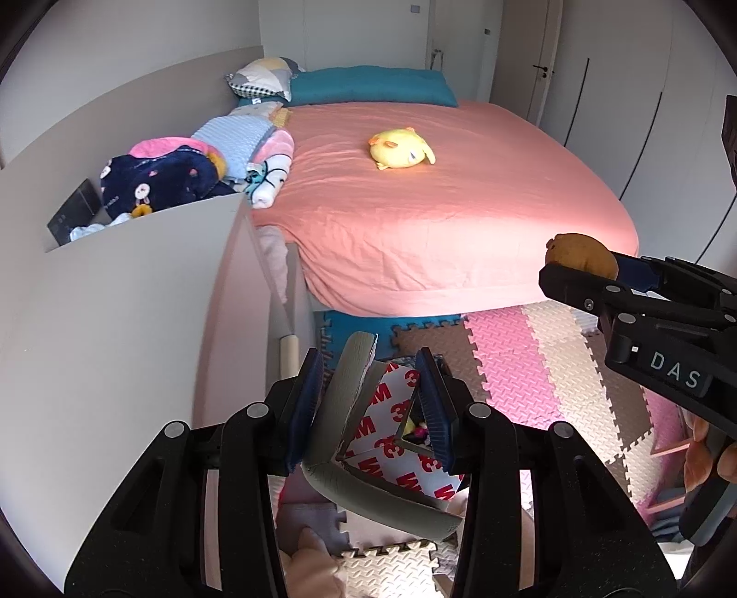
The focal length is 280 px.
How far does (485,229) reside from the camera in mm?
772

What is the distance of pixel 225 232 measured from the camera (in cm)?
26.1

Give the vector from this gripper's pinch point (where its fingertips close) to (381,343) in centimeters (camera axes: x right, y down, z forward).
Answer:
(4.1, 14.6, 89.4)

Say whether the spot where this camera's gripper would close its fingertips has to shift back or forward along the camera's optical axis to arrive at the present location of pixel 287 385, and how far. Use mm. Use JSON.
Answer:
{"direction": "back", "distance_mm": 42}

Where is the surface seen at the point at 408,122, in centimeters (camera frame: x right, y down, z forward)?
(19.0, -85.9, 122.9)

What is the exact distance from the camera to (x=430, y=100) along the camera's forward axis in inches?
59.19

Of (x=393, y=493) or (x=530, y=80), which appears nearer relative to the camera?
(x=393, y=493)

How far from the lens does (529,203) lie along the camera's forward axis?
0.815 m

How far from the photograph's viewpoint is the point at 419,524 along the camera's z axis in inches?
2.31

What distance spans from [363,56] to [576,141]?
208.5 cm

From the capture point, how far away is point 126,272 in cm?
22.7

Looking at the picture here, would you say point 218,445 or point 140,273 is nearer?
point 218,445

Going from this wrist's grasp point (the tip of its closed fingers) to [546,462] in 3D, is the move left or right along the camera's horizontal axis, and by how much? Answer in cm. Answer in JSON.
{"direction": "right", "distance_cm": 4.8}

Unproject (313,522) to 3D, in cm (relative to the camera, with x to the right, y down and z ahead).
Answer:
(-17.1, 68.8, 63.5)

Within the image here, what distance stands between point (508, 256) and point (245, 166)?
0.851 meters

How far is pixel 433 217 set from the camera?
0.753 metres

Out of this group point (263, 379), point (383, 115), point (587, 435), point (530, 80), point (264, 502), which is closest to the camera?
point (264, 502)

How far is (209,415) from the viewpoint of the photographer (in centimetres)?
17.1

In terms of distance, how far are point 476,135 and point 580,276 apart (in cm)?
138.6

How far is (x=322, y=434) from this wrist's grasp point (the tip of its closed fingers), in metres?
0.054

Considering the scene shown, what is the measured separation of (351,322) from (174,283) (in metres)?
0.878

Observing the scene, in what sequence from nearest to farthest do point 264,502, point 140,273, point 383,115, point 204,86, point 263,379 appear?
1. point 264,502
2. point 140,273
3. point 263,379
4. point 204,86
5. point 383,115

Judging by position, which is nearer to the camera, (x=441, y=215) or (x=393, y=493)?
(x=393, y=493)

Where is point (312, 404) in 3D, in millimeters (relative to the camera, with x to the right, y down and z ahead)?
(-20, 38, 90)

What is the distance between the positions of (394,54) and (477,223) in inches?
98.31

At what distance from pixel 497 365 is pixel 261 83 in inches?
73.44

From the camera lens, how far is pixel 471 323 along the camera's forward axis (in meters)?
1.066
